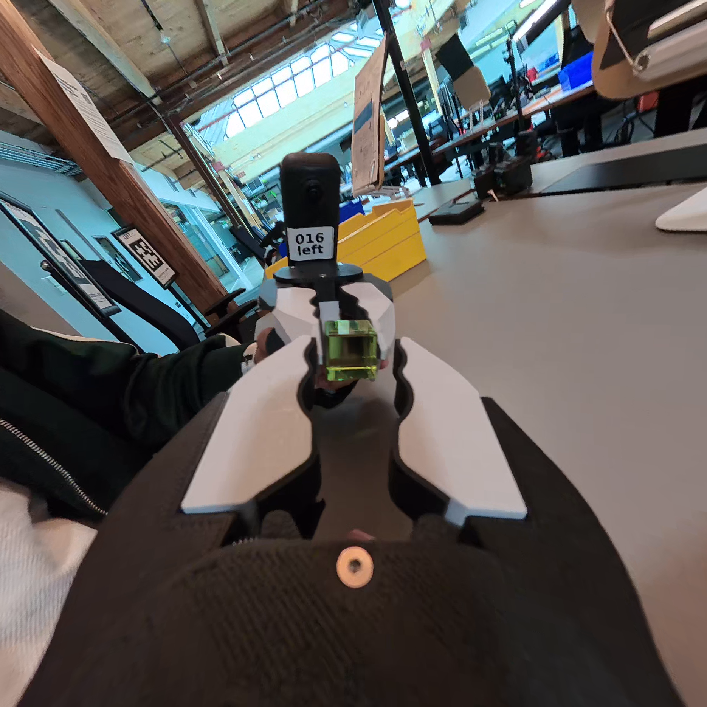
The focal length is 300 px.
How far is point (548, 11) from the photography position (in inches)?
59.90

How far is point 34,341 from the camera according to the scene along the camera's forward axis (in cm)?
32.5

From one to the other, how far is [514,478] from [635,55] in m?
0.361

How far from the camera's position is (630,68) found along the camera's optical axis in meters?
0.247

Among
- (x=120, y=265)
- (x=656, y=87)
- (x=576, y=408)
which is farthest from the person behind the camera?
(x=120, y=265)

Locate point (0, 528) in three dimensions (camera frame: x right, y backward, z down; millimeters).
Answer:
(-250, -218, 124)

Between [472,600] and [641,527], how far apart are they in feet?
0.463

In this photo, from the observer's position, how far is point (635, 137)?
2.397m

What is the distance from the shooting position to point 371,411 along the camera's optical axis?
28.0 centimetres

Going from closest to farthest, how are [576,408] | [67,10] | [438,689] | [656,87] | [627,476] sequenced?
1. [438,689]
2. [627,476]
3. [576,408]
4. [656,87]
5. [67,10]

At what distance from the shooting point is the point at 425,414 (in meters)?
0.087

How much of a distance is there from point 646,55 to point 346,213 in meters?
0.719

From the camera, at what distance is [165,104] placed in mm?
4726

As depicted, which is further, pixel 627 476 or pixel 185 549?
pixel 627 476

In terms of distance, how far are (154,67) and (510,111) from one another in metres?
5.102

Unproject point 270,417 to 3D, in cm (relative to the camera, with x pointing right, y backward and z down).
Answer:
(-2.3, -8.5, 1.8)

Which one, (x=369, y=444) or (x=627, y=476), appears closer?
(x=627, y=476)

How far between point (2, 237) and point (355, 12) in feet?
18.986

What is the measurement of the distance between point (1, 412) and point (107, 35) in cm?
514.8

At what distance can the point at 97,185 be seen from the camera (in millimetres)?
1526

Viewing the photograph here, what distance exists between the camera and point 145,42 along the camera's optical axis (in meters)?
3.938

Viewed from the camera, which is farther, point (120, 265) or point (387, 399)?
point (120, 265)

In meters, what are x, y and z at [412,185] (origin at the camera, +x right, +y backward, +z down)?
(0.838, -4.285, -2.346)
